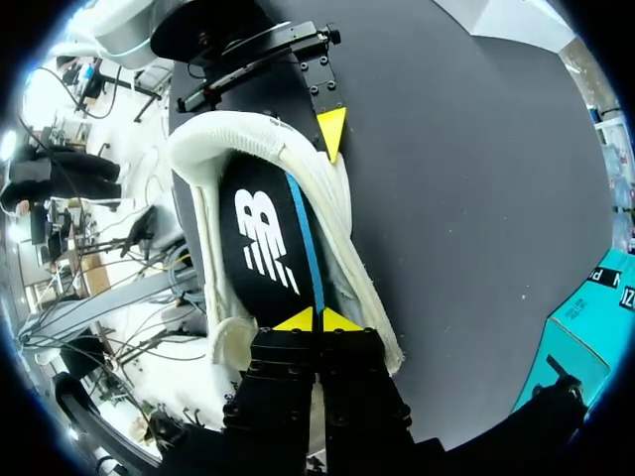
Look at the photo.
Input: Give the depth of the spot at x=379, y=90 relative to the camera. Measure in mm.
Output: 148mm
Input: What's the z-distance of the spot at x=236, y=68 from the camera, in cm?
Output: 11.6cm
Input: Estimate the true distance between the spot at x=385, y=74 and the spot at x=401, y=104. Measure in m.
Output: 0.035m
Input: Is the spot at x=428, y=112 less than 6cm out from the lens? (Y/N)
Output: N
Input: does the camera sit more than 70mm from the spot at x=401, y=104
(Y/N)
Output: Y
